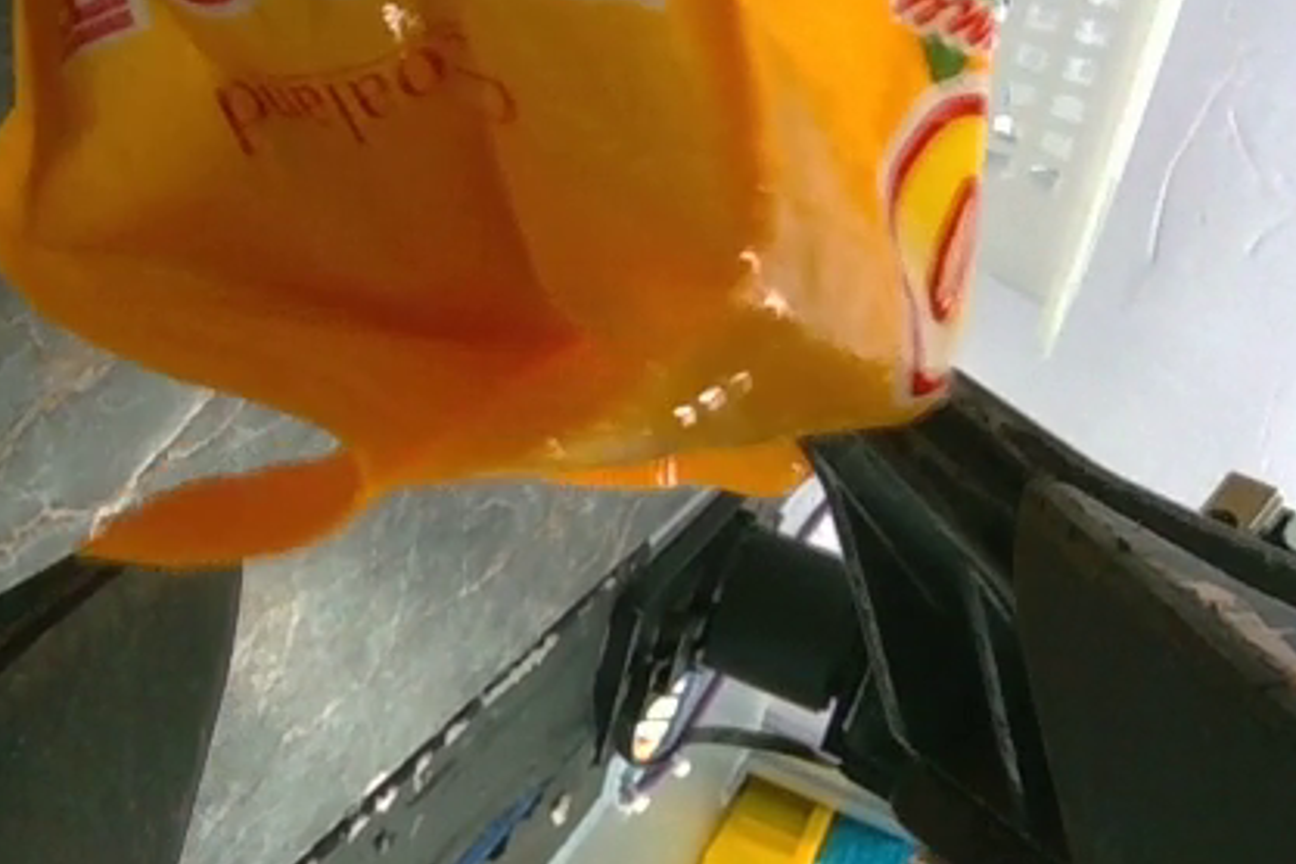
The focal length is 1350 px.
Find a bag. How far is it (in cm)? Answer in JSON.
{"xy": [483, 160], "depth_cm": 9.5}
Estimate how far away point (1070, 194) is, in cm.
35.8
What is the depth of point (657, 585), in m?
0.47
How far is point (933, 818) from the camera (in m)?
0.20
